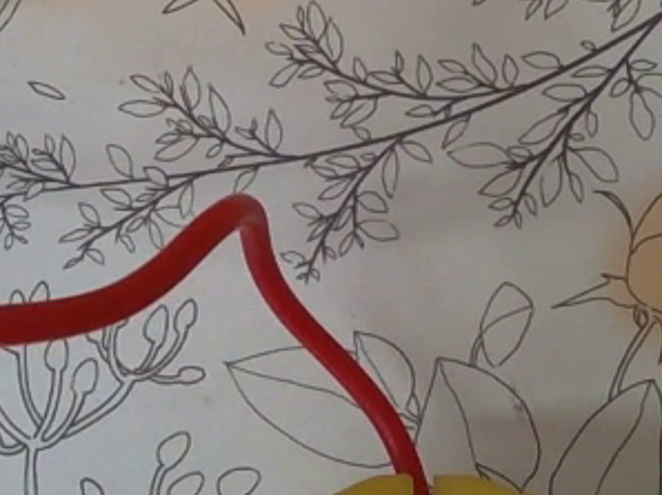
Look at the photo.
The estimated depth of point (343, 300) from the camera is eleven centimetres.
The estimated distance from point (285, 280) to point (21, 109) is four centimetres.
A straight line from point (343, 300) to point (558, 138) would be three centimetres long.
